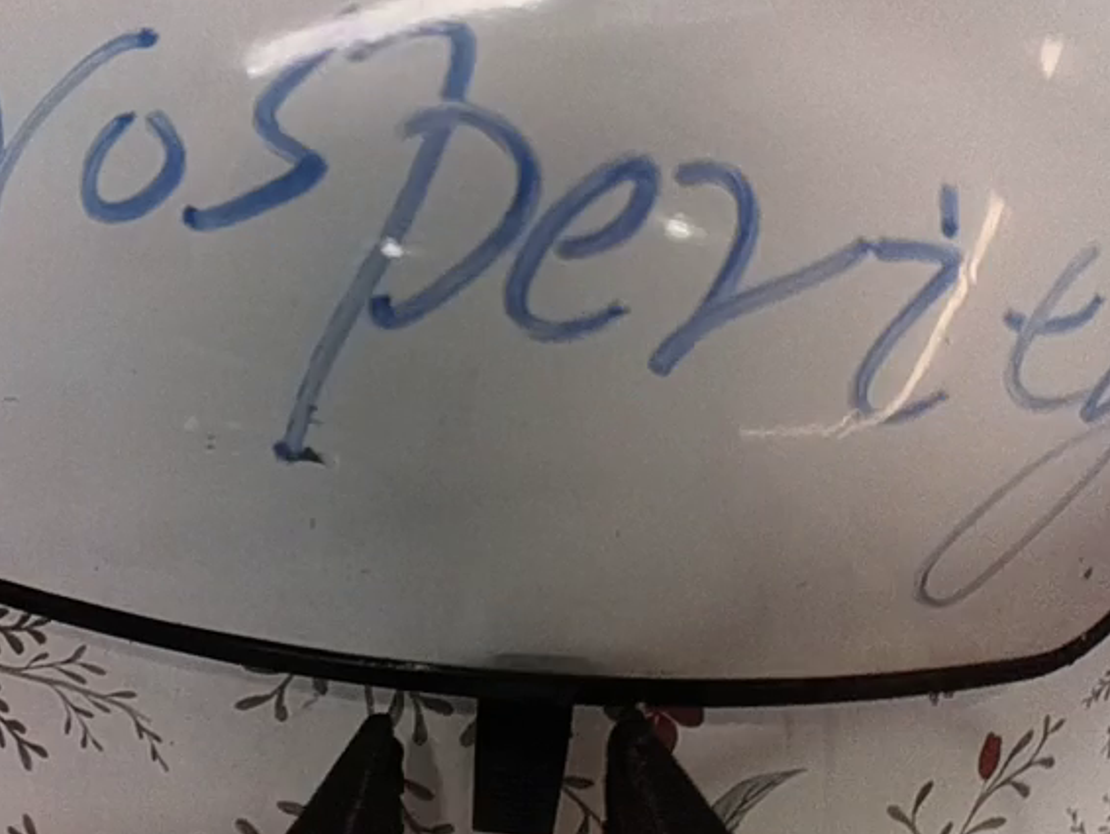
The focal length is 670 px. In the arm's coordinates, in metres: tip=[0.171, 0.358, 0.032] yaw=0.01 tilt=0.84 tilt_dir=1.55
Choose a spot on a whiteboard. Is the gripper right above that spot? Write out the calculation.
Whiteboard: pixel (565, 301)
Going straight down, the gripper lands at: (502, 739)
Offset right in the image ≈ 0.006 m
Offset up in the image ≈ 0.048 m
Image right, in the arm's axes = (cos(yaw), sin(yaw)) = (cos(0.01), sin(0.01)) = (1.000, 0.010)
Image up, in the arm's axes = (-sin(yaw), cos(yaw)) = (-0.010, 1.000)
Move = offset right * image right + offset up * image up = 0.006 * (1.000, 0.010) + 0.048 * (-0.010, 1.000) = (0.006, 0.048) m
Goal = tip + move = (0.171, 0.358) + (0.006, 0.048) = (0.177, 0.406) m
Length of the move = sqrt(0.006^2 + 0.048^2) = 0.048 m
Lined up (within 0.02 m)? 0.048 >= 0.02, so no
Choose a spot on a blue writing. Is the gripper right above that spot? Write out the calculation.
Blue writing: pixel (151, 195)
Going straight down, the gripper lands at: (502, 739)
Offset right in the image ≈ -0.039 m
Offset up in the image ≈ 0.060 m
Image right, in the arm's axes = (cos(yaw), sin(yaw)) = (cos(0.01), sin(0.01)) = (1.000, 0.010)
Image up, in the arm's axes = (-sin(yaw), cos(yaw)) = (-0.010, 1.000)
Move = offset right * image right + offset up * image up = -0.039 * (1.000, 0.010) + 0.060 * (-0.010, 1.000) = (-0.040, 0.060) m
Goal = tip + move = (0.171, 0.358) + (-0.040, 0.060) = (0.131, 0.418) m
Length of the move = sqrt((-0.040)^2 + 0.060^2) = 0.072 m
Lined up (within 0.02 m)? 0.072 >= 0.02, so no
